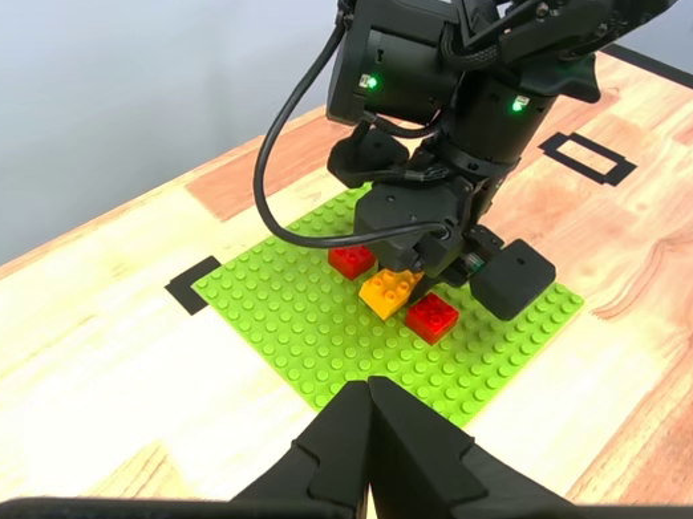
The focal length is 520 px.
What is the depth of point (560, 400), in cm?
41.4
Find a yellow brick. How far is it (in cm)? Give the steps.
Position in the image: (388, 291)
Endpoints: (378, 272), (406, 301)
Apparent span = √((406 - 378)² + (301 - 272)²) = 40 px
True span ≈ 3.4 cm
Depth = focal length · true span / apparent span = 520 · 3.4 / 40 = 44.2 cm
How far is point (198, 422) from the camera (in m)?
0.398
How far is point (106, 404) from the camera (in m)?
0.406
